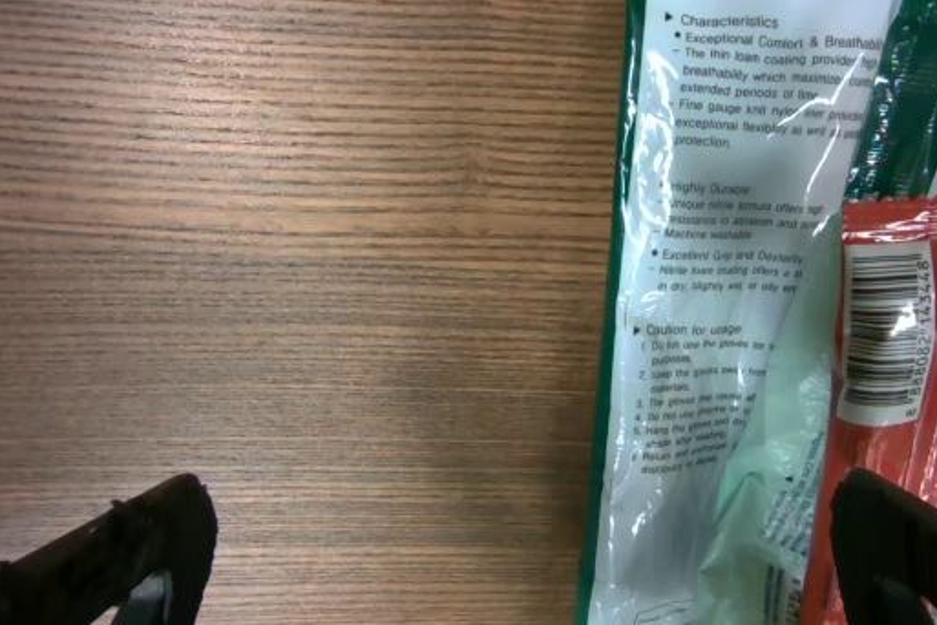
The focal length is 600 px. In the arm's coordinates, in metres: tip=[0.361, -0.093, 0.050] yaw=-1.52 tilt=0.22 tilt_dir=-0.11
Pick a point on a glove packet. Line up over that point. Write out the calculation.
Glove packet: at (742, 242)
Where the gripper would land: (513, 373)
Error right in the picture ≈ 0.051 m
Error up in the picture ≈ 0.036 m
Picture right, in the arm's axes = (cos(yaw), sin(yaw)) = (cos(-1.52), sin(-1.52)) = (0.051, -0.999)
Picture up, in the arm's axes = (-sin(yaw), cos(yaw)) = (0.999, 0.051)
Move = error right * picture right + error up * picture up = 0.051 * (0.051, -0.999) + 0.036 * (0.999, 0.051) = (0.039, -0.049) m
New position = tip + move = (0.361, -0.093) + (0.039, -0.049) = (0.400, -0.142) m
Distance to move = sqrt(0.039^2 + (-0.049)^2) = 0.063 m
Lined up before moving (within 0.02 m)? 0.063 >= 0.02, so no
